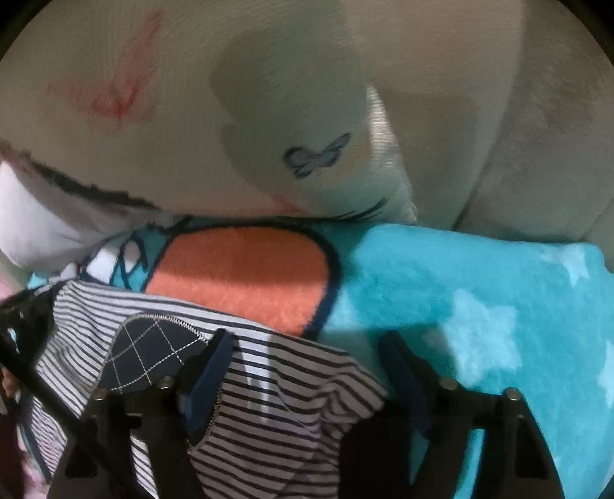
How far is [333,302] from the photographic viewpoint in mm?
121

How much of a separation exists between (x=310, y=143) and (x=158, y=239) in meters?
0.152

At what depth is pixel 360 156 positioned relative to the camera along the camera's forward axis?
0.329 feet

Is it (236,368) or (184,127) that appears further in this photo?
(236,368)

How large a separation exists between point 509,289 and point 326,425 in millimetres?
121

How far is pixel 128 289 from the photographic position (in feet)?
0.494

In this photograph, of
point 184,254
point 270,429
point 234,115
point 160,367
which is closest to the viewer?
point 234,115

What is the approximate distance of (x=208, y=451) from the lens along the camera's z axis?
0.081 metres

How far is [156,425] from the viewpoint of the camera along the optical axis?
4.6cm

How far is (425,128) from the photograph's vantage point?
0.109m

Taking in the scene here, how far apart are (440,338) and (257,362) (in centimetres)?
8.8

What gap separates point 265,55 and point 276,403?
0.415 ft

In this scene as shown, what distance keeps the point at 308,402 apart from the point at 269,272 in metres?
0.073

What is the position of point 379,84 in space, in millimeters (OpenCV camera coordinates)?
(29, -68, 81)

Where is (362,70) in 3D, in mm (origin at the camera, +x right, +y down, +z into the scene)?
(19, -61, 66)

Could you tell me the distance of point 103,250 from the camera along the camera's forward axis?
0.187 meters

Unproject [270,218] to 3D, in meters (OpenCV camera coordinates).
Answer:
(-0.024, -0.021, 0.159)

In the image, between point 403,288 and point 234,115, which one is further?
point 403,288

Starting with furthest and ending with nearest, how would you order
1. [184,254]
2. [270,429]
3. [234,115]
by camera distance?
[184,254] > [270,429] > [234,115]

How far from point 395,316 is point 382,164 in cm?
7.5

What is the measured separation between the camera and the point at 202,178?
9.6 centimetres

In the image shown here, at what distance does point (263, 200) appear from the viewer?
11.6 cm

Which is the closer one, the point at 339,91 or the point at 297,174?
the point at 339,91
